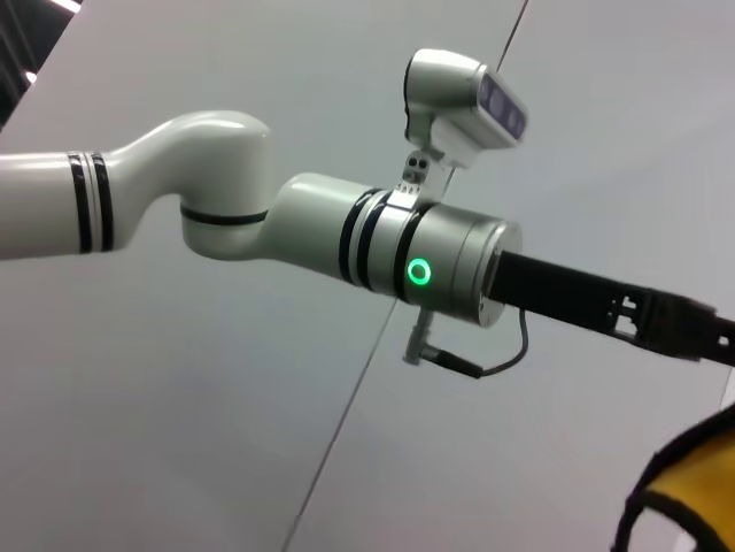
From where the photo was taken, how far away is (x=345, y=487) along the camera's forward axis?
64.2 centimetres

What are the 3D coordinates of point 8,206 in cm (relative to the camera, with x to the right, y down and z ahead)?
(-17.5, -3.4, 33.6)

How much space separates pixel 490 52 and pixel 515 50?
0.031 m

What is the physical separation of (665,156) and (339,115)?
401mm

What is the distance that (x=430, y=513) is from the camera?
66.3 centimetres

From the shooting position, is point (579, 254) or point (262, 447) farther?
point (579, 254)

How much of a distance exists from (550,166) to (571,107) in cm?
7.5

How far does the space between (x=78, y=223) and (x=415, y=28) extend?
0.483 meters

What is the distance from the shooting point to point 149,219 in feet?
2.093

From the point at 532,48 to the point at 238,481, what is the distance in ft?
1.796

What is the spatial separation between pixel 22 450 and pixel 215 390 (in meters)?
0.159

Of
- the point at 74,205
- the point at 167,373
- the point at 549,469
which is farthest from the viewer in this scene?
the point at 549,469

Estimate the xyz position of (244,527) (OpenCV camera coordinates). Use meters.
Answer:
(-0.115, 0.217, 0.612)

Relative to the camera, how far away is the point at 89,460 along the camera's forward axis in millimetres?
586

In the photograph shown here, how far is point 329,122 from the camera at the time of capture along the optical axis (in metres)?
0.690

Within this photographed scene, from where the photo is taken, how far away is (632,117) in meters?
0.816

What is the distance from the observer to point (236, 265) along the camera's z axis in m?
0.648

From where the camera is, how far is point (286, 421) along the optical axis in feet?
2.086

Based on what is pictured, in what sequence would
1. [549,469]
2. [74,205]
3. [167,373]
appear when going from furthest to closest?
[549,469] > [167,373] > [74,205]

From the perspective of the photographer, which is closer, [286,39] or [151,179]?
[151,179]

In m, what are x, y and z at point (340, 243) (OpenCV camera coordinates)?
(-0.020, -0.019, 0.387)

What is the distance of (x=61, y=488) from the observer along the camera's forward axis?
22.73 inches

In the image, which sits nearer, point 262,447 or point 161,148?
point 161,148
